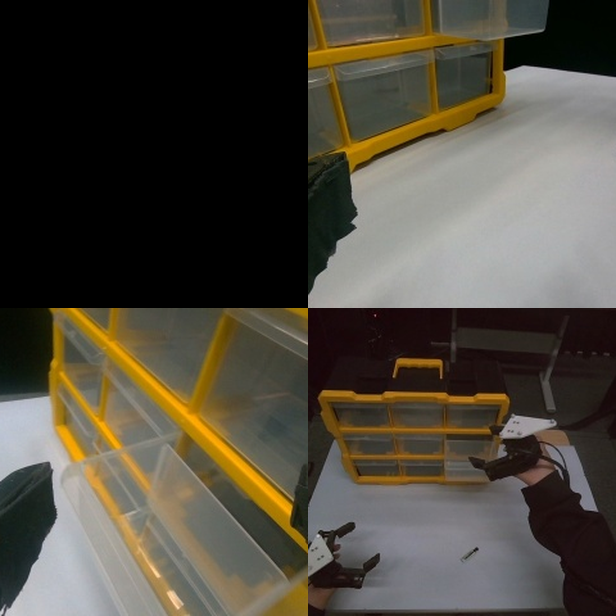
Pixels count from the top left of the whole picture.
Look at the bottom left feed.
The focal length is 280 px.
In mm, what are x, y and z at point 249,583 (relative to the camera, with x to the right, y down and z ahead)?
(57, 72, 168)

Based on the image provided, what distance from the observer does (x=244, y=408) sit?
0.544 ft

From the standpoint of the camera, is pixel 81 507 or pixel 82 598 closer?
pixel 81 507

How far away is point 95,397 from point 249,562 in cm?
24.2

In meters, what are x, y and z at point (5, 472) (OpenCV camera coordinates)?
(-0.211, 0.015, 0.388)

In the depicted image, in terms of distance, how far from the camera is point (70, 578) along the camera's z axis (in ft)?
1.010

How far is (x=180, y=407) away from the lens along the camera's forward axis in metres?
0.206

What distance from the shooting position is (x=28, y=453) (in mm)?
422

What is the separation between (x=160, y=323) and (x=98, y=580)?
10.56 inches

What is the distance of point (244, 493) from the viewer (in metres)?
0.177

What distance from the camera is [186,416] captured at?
19.9 centimetres

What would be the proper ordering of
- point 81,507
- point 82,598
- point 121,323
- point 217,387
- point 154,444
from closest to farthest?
point 81,507 < point 217,387 < point 154,444 < point 121,323 < point 82,598

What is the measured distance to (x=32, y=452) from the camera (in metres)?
0.427

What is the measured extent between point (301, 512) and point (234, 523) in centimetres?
7.7

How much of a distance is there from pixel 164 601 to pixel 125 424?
18.9cm

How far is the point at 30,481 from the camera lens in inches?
2.77

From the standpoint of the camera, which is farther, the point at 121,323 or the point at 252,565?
the point at 121,323
